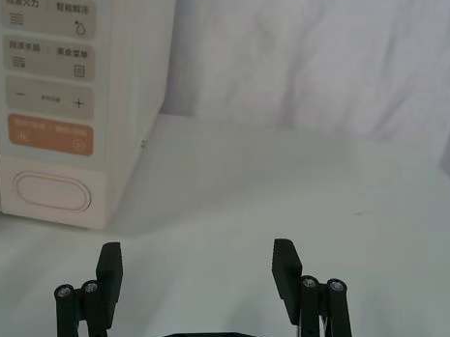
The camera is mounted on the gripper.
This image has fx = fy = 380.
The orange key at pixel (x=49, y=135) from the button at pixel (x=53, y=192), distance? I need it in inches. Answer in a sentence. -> The distance from the orange key at pixel (x=49, y=135) to the button at pixel (x=53, y=192) is 1.8 in.
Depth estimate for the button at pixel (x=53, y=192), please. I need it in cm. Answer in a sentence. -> In this image, the depth of the button at pixel (x=53, y=192) is roughly 27.3 cm.
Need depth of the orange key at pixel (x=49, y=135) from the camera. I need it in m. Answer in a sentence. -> The orange key at pixel (x=49, y=135) is at a depth of 0.253 m.
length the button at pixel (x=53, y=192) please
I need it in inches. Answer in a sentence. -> Measured end to end, the button at pixel (x=53, y=192) is approximately 2.2 in.
